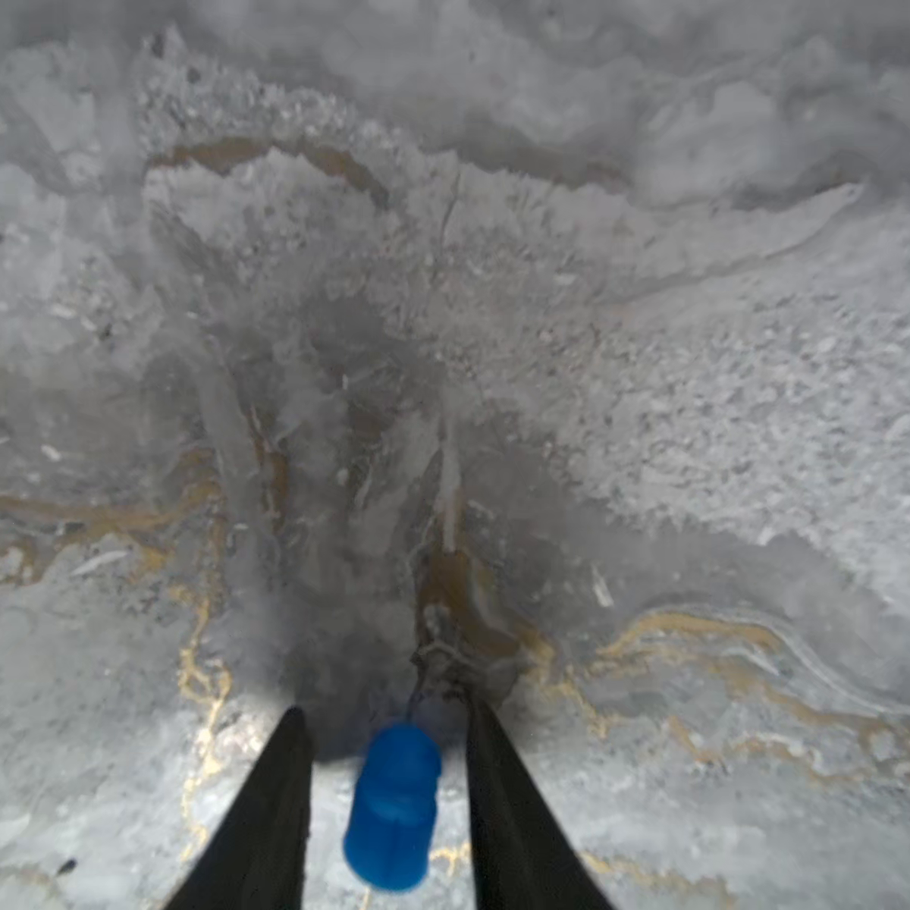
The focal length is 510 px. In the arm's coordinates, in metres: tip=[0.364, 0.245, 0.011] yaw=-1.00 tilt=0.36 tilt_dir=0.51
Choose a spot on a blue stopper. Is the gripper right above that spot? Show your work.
Blue stopper: pixel (391, 804)
Going straight down, the gripper lands at: (398, 737)
Offset right in the image ~ -0.001 m
Offset up in the image ~ -0.004 m
Image right, in the arm's axes = (cos(yaw), sin(yaw)) = (cos(-1.00), sin(-1.00)) = (0.540, -0.841)
Image up, in the arm's axes = (-sin(yaw), cos(yaw)) = (0.841, 0.540)
Move = offset right * image right + offset up * image up = -0.001 * (0.540, -0.841) + (-0.004) * (0.841, 0.540) = (-0.004, -0.001) m
Target = tip + move = (0.364, 0.245) + (-0.004, -0.001) = (0.360, 0.244) m
Distance to move = sqrt((-0.004)**2 + (-0.001)**2) = 0.004 m
Lined up (within 0.02 m)? 0.004 < 0.02, so yes
